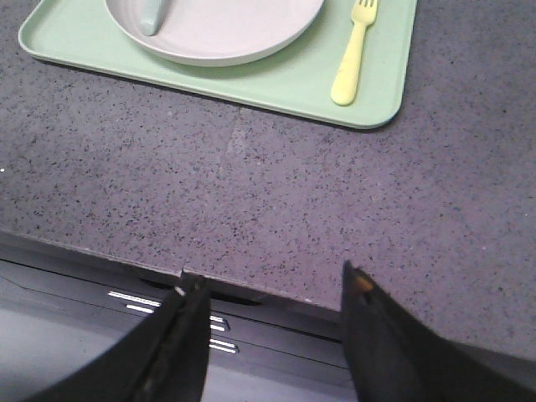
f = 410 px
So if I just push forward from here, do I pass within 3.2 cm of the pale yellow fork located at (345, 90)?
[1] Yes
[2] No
[2]
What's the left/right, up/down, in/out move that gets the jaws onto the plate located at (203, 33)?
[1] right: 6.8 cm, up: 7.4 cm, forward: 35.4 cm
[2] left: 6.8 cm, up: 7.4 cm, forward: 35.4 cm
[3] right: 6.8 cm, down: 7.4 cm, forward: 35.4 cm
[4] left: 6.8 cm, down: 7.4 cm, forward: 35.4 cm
[2]
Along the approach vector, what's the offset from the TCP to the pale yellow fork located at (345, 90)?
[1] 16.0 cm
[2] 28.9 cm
[2]
